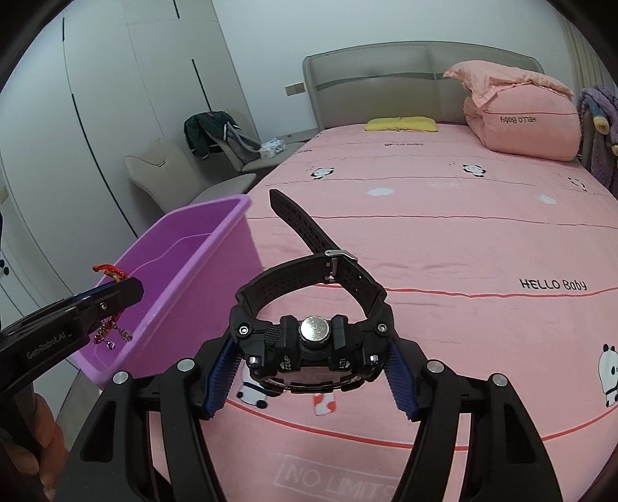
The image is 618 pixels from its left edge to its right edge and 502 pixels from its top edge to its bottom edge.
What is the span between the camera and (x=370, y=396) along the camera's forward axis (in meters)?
0.260

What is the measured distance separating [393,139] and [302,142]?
2.293ft

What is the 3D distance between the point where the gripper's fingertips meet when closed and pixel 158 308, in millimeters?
171

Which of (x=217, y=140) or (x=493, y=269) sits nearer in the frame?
(x=493, y=269)

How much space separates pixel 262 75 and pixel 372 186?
71.72 inches

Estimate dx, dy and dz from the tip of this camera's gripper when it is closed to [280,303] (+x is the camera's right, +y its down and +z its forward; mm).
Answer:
(-56, 36, 297)

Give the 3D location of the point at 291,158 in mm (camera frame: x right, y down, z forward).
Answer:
(-104, -552, 1167)

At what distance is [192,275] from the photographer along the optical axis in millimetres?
246

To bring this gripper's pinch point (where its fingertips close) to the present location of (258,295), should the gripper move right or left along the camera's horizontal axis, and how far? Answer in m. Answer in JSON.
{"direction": "left", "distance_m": 0.028}

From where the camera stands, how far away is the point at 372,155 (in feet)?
3.083

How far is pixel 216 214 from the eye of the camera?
1.372 ft

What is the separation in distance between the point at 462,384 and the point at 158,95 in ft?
5.986

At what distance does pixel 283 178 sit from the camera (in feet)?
3.071

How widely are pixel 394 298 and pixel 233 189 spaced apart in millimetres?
1030

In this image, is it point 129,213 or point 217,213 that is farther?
point 129,213

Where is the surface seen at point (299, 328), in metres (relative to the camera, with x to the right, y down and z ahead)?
(-0.004, 0.026, 0.093)

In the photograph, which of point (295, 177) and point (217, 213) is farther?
point (295, 177)

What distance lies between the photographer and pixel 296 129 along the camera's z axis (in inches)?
74.49

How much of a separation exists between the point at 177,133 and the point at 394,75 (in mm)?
1522

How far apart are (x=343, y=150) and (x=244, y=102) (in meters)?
1.432

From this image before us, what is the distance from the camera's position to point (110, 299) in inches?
4.33

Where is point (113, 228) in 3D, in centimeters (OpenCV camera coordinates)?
(-106.3, -19.0, 94.5)

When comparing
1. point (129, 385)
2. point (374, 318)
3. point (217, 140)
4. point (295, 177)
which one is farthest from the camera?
point (217, 140)

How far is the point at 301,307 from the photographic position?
404 mm

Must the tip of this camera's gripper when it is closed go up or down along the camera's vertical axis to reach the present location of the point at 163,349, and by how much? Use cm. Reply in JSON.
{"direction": "down", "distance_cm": 5.8}

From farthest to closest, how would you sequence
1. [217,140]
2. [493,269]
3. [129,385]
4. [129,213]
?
[217,140], [129,213], [493,269], [129,385]

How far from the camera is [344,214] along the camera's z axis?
613mm
